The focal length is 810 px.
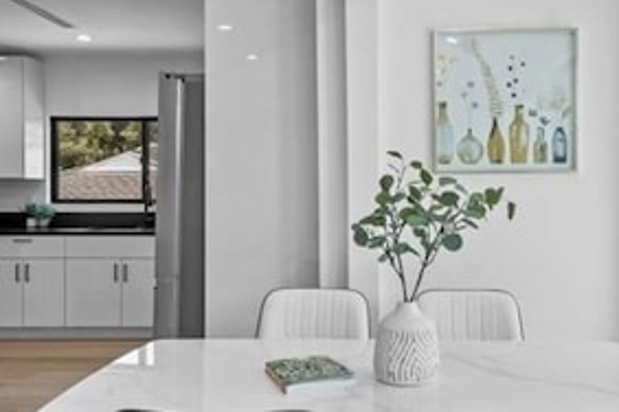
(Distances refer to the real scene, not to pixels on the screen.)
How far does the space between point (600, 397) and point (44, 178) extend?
630 cm

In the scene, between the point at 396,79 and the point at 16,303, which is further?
the point at 16,303

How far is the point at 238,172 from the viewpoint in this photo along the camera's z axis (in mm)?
3674

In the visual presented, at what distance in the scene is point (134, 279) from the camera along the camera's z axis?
679 centimetres

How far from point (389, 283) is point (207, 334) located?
88 centimetres

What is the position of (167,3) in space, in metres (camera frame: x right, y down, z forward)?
(-0.88, -1.29, 5.32)

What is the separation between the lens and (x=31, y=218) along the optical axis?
286 inches

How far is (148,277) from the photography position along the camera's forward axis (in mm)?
6800

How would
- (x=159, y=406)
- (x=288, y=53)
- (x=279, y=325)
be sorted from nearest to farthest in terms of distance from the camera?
(x=159, y=406)
(x=279, y=325)
(x=288, y=53)

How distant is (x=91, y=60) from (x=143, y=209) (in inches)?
53.9

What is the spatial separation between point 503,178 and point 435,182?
295mm

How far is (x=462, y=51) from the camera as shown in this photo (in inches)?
135

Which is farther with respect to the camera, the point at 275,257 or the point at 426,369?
the point at 275,257

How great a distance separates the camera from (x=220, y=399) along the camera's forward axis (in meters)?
1.93

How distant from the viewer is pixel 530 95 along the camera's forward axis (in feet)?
11.1

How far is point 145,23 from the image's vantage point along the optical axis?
593 cm

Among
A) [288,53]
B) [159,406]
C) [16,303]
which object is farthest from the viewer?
[16,303]

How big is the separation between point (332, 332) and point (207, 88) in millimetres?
1272

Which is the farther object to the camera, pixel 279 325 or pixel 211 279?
pixel 211 279

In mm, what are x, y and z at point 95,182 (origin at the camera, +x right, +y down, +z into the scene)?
(-1865, -197, 7416)

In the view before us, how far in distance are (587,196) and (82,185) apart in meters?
5.16

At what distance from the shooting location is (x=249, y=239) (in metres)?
3.67

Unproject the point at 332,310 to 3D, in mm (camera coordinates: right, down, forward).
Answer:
(94, 403, 3107)
